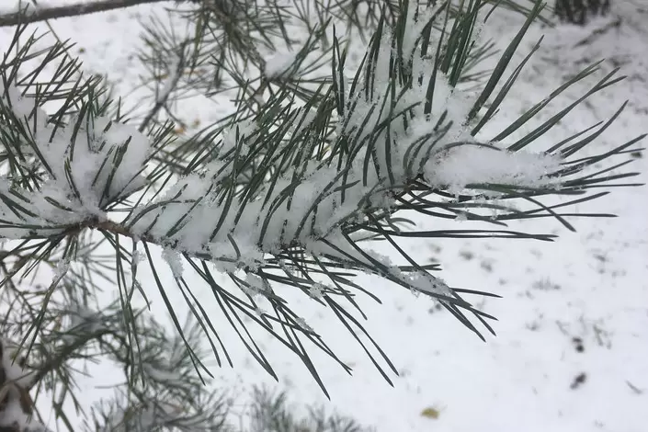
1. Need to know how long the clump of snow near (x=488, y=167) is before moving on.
At full length, the clump of snow near (x=488, y=167) measures close to 46 millimeters.
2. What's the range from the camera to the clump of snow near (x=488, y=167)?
The distance from the camera to the clump of snow near (x=488, y=167) comes out to 214 millimeters.
